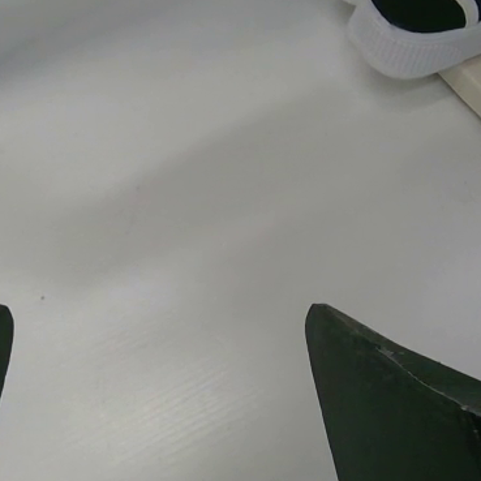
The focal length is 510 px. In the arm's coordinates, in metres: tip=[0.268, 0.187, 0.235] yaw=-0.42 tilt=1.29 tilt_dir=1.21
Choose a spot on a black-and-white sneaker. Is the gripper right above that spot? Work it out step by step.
Black-and-white sneaker: at (436, 11)
Going straight down, the gripper lands at: (215, 409)
Offset right in the image ~ 0.160 m
Offset up in the image ~ 0.239 m
Image right, in the arm's axes = (cos(yaw), sin(yaw)) = (cos(-0.42), sin(-0.42)) = (0.913, -0.408)
Image up, in the arm's axes = (-sin(yaw), cos(yaw)) = (0.408, 0.913)
Move = offset right * image right + offset up * image up = 0.160 * (0.913, -0.408) + 0.239 * (0.408, 0.913) = (0.244, 0.153) m
Target = tip + move = (0.268, 0.187) + (0.244, 0.153) = (0.512, 0.340) m
Distance to move = sqrt(0.244**2 + 0.153**2) = 0.288 m
Lined up (within 0.02 m)? 0.288 >= 0.02, so no
